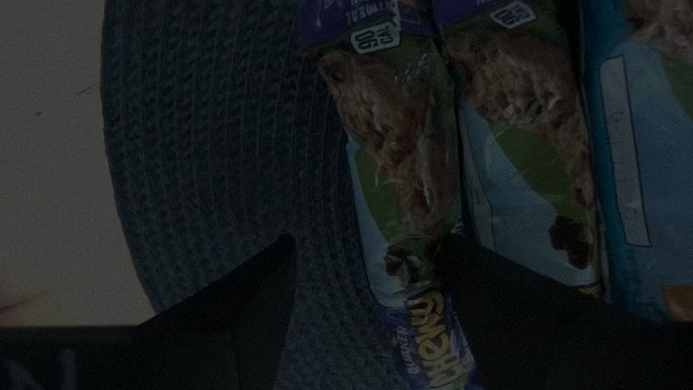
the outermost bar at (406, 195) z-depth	8.9 centimeters.
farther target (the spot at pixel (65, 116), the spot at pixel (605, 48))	The spot at pixel (65, 116).
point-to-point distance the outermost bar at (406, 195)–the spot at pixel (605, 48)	5.5 centimeters.
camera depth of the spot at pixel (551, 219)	8.5 centimeters.
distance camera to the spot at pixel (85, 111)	10.4 centimeters.
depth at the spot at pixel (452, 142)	8.9 centimeters.
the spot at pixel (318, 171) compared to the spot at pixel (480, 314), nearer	The spot at pixel (480, 314).
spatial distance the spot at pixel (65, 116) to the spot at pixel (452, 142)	11.2 centimeters.
